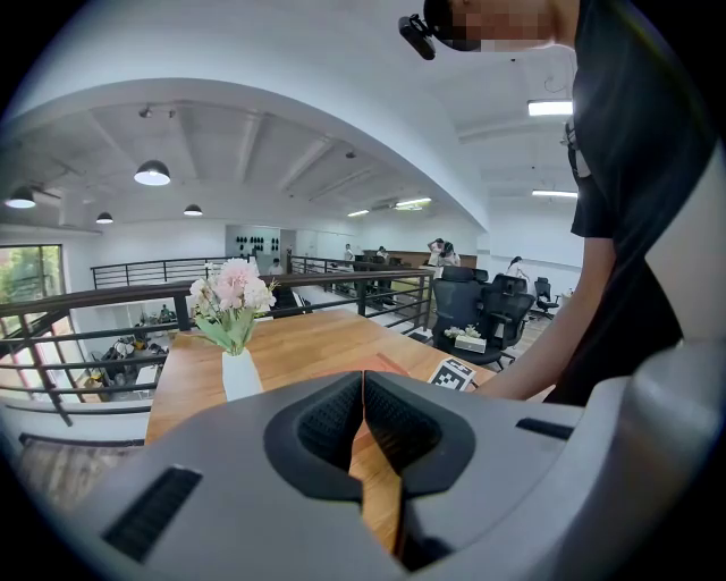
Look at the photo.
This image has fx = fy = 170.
camera to the spot at pixel (x=370, y=143) distance pls
A: 0.6 metres
B: 1.3 metres
C: 0.9 metres
D: 0.4 metres
B

What is the true 3D distance from the orange box @ (x=380, y=364) to the spot at pixel (x=408, y=291)?
A: 3.8 metres
B: 1.7 metres
C: 0.8 metres
D: 0.4 metres
B

What is the distance between the camera and the spot at pixel (x=224, y=285)?
A: 0.2 metres
B: 0.1 metres
A

How far away does the orange box @ (x=380, y=364) sit from the point where this was shot?
A: 0.5 metres
B: 0.2 metres
A

Next, the distance between the spot at pixel (x=224, y=285) and the spot at pixel (x=322, y=160).
A: 5.0 metres
B: 3.4 metres
A

Which is the more faraway one, the spot at pixel (x=256, y=212) or the spot at pixel (x=322, y=160)?
A: the spot at pixel (x=256, y=212)
B: the spot at pixel (x=322, y=160)
A

Can you estimate how far the spot at pixel (x=213, y=215) is from the spot at pixel (x=256, y=212)?
A: 4.2 metres
B: 7.2 metres
C: 1.4 metres
D: 2.4 metres
C

Can you measure the spot at pixel (x=370, y=143) to the spot at pixel (x=238, y=162)?
A: 2.3 metres
B: 4.5 metres
B

